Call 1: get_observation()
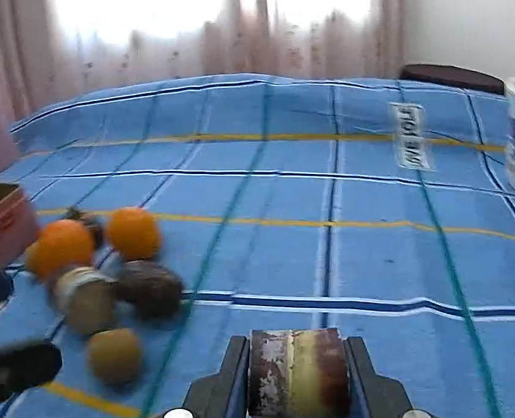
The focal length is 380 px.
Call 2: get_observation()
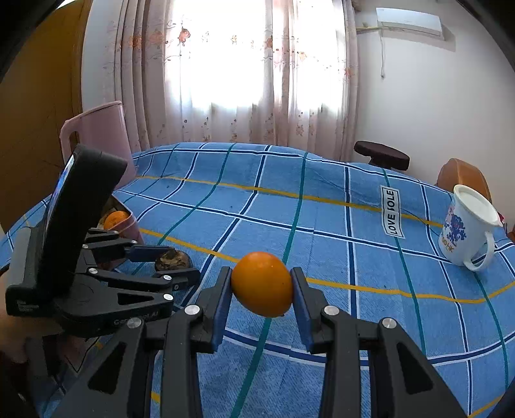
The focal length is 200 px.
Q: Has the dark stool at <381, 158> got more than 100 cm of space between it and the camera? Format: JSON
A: {"estimate": true}
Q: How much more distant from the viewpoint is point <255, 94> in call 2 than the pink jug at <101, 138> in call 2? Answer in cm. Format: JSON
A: {"estimate_cm": 85.2}
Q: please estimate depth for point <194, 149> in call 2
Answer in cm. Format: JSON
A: {"estimate_cm": 40.8}
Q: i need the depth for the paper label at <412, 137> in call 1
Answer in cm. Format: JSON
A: {"estimate_cm": 35.7}
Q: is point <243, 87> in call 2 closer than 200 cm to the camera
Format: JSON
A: {"estimate": true}
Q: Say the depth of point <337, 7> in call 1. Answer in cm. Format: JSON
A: {"estimate_cm": 182.5}
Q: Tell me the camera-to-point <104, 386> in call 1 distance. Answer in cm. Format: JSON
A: {"estimate_cm": 15.5}
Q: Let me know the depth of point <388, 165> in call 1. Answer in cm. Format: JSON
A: {"estimate_cm": 33.3}
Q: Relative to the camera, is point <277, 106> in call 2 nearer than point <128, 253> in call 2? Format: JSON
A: {"estimate": false}
